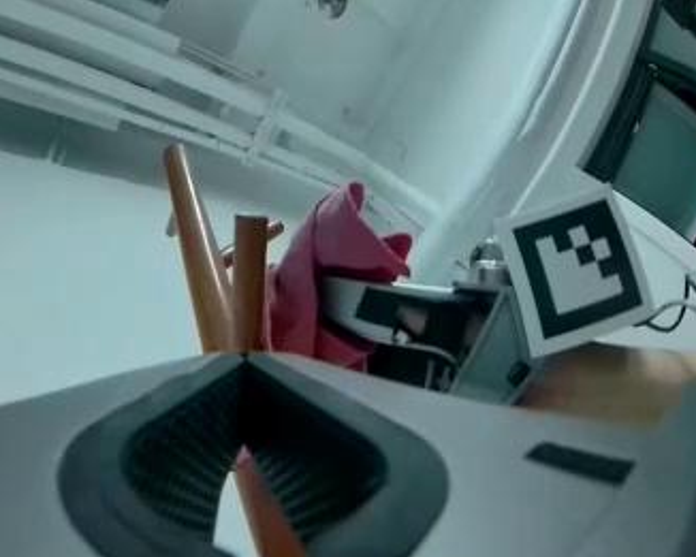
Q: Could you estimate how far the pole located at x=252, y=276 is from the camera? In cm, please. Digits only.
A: 15.3
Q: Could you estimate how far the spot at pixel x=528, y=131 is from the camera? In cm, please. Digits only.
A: 135.9
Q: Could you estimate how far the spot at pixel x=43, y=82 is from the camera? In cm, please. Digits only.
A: 62.6
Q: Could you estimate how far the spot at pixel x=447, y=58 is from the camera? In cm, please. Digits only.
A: 183.7
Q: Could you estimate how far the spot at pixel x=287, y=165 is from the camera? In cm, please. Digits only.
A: 150.1
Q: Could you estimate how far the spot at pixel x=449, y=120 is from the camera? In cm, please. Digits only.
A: 185.9
